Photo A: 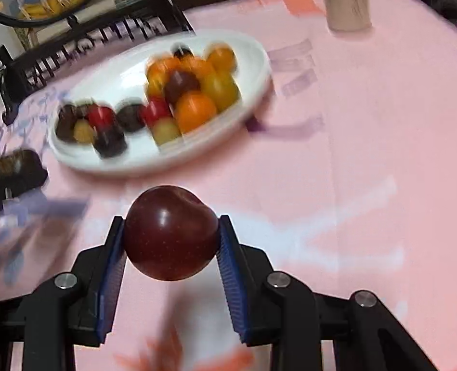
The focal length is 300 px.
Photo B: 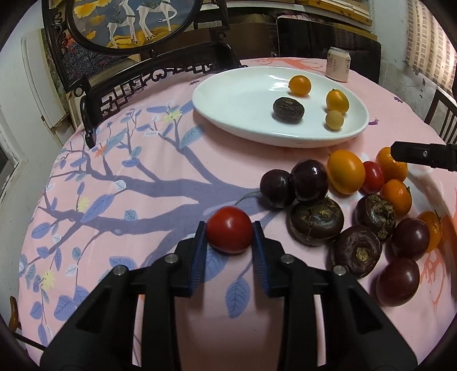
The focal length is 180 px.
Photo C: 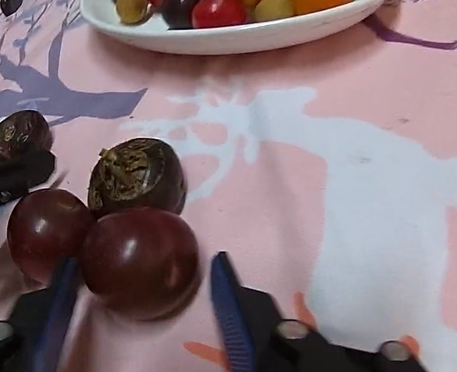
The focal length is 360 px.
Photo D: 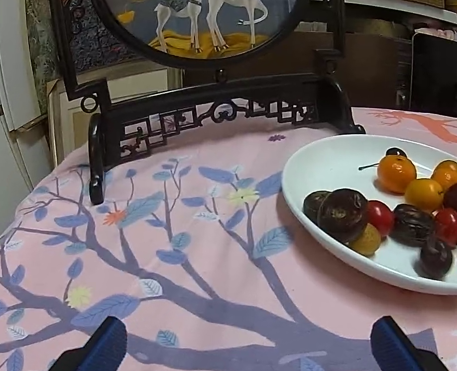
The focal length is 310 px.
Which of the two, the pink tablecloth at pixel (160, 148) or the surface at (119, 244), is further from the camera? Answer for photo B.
the pink tablecloth at pixel (160, 148)

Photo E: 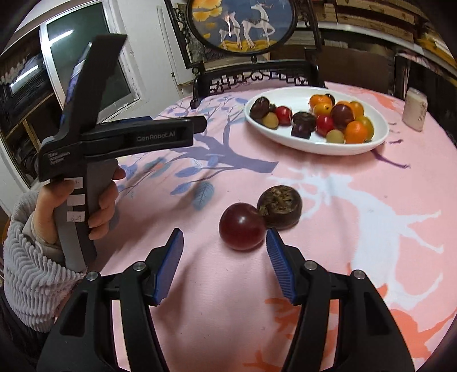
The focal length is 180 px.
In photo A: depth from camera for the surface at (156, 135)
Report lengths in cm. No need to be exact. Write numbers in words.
twenty-five centimetres

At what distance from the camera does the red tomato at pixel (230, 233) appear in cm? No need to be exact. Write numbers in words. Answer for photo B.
ten centimetres

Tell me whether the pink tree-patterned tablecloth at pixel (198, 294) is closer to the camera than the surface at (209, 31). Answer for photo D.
yes

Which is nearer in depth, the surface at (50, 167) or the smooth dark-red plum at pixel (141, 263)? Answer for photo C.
the smooth dark-red plum at pixel (141, 263)

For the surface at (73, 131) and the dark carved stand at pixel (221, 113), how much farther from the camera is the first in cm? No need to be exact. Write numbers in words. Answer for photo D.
seventy-nine centimetres

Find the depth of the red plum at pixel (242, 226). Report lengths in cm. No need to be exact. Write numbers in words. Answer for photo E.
thirteen centimetres

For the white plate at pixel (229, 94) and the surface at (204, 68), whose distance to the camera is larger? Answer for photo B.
the surface at (204, 68)

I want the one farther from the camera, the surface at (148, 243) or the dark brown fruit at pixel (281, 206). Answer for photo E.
the surface at (148, 243)

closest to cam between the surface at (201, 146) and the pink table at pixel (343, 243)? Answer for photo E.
the pink table at pixel (343, 243)

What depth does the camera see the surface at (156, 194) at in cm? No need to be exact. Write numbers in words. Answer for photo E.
twenty-two centimetres

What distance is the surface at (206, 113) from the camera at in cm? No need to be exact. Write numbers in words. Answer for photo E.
forty centimetres

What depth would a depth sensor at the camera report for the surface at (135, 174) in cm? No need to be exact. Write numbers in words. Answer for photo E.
twenty-seven centimetres

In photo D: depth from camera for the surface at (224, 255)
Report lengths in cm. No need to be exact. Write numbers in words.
twenty-four centimetres

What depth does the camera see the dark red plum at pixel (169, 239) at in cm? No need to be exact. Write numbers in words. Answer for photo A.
ten centimetres

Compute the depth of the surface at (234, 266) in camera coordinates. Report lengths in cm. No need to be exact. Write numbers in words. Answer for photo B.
eleven centimetres

